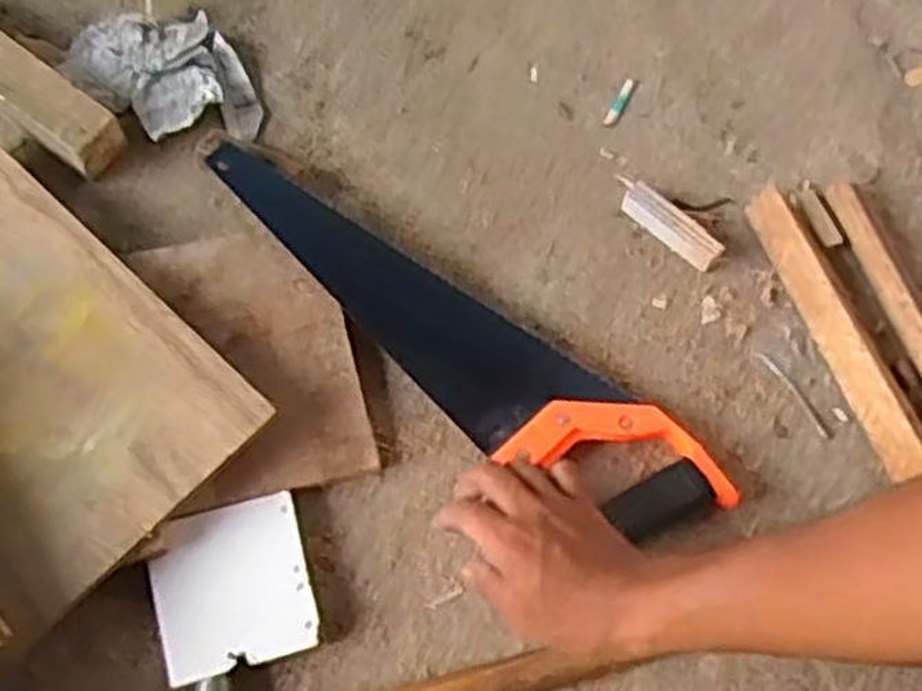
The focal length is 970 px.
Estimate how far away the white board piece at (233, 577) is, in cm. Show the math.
Edges: (154, 609), (307, 570)
Physical size ≈ 10.1 cm
Size in pixels = √((307 − 154)² + (609 − 570)²) = 158 px
Distance = focal length × physical size ÷ size in pixels = 970 × 10.1 ÷ 158 = 62.0 cm
